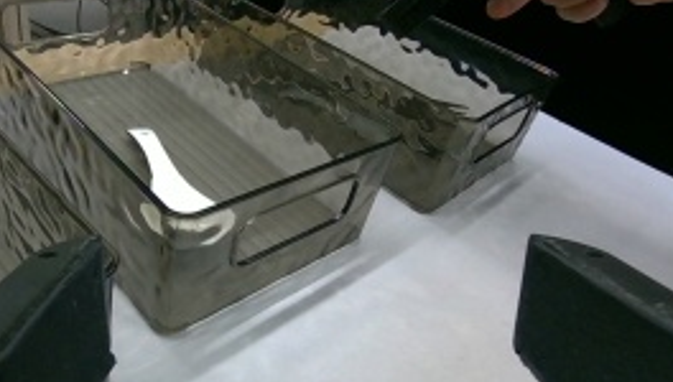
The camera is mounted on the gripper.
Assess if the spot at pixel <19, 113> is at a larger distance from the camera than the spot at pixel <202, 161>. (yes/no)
no
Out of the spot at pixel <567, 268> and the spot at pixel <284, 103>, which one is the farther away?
spot at pixel <284, 103>
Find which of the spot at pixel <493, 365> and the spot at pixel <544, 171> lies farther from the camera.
spot at pixel <544, 171>
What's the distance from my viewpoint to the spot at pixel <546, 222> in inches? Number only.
16.8
